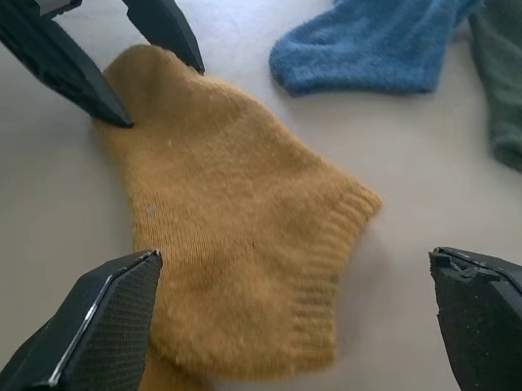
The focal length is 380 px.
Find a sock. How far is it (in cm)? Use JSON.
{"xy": [382, 37], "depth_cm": 20.8}
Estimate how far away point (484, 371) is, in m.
0.074
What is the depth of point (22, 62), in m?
0.166
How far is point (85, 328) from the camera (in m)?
0.063
